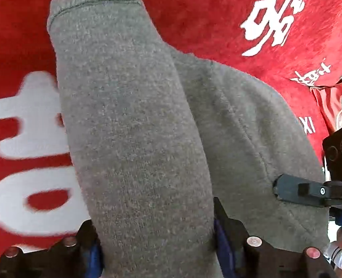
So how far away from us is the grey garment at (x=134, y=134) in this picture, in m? Roughly 0.088 metres.
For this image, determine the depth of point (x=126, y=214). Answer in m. Roughly 0.083 metres.
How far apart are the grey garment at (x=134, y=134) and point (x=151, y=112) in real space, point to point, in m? Roughly 0.013 metres.
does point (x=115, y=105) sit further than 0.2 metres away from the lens No.
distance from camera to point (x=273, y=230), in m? Roughly 0.128 metres.
